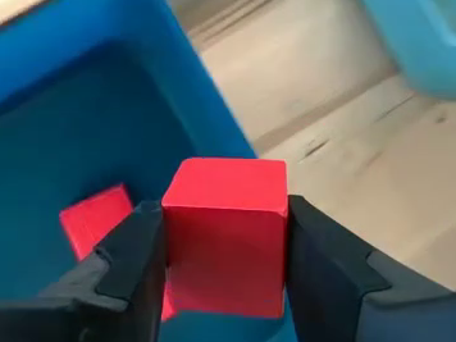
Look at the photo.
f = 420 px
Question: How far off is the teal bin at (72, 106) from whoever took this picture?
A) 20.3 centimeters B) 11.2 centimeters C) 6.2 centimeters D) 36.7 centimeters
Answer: A

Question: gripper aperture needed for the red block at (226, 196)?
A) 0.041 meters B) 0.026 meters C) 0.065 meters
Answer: B

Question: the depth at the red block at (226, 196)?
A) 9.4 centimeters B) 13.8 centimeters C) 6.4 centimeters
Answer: A

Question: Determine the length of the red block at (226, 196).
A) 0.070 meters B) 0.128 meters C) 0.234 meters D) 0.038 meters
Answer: D

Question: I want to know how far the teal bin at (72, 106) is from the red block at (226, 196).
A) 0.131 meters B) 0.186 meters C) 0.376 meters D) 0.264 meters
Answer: A

